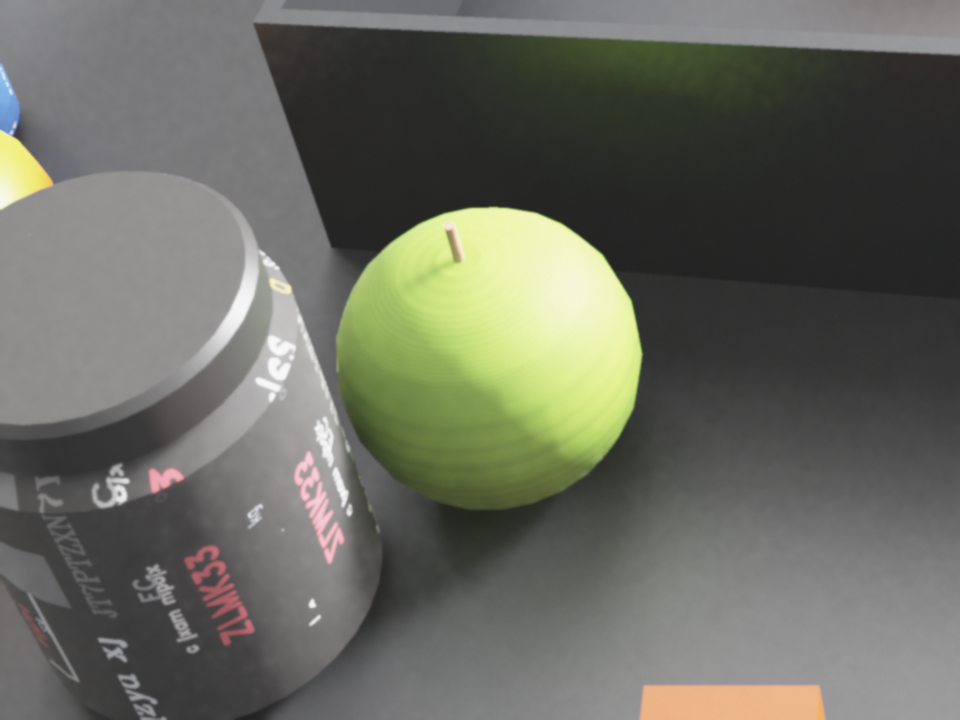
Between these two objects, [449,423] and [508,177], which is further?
[508,177]

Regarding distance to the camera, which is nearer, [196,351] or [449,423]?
[196,351]

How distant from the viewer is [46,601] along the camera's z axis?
47.4cm

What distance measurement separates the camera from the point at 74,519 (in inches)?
17.61

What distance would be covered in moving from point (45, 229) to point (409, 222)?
0.132m

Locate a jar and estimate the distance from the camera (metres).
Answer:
(169, 455), 0.446 metres

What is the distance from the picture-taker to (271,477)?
0.462 meters

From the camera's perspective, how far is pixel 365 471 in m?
0.546

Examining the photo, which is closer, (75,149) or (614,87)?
(614,87)

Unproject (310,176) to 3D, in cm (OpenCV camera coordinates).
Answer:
(-4.3, -4.6, 58.4)

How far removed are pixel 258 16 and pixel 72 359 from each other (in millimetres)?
135

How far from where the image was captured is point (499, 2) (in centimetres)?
65.3

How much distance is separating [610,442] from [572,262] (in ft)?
0.135

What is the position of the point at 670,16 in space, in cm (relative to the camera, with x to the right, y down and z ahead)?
(5.2, -9.4, 63.4)

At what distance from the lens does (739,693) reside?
442mm

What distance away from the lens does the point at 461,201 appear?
57.3 centimetres

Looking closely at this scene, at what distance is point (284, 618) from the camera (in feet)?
1.589

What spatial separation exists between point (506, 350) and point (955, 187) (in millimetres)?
112
